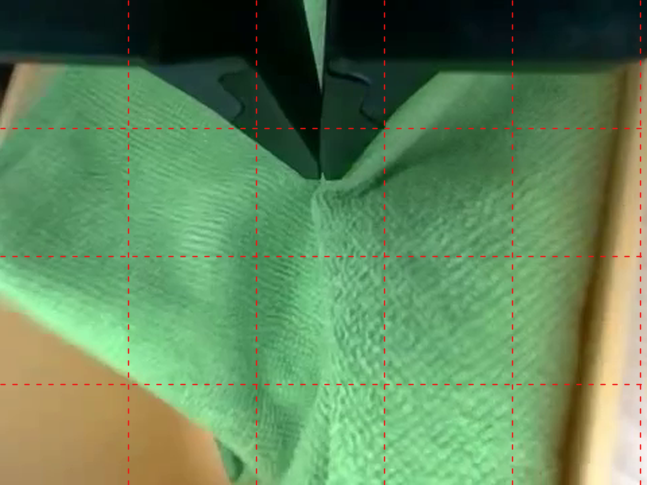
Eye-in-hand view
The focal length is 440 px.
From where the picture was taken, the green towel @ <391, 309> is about 95mm away.
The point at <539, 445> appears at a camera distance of 85mm.
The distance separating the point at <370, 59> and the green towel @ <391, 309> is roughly 68mm.
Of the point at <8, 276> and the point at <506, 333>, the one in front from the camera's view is the point at <506, 333>.
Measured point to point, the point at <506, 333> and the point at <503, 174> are 35mm apart.
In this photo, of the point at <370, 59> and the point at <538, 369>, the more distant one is the point at <538, 369>.
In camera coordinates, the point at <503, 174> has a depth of 94mm.
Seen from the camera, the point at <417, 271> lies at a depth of 95mm.
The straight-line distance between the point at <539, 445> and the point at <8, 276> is 139mm.
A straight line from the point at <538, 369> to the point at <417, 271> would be 32mm long.
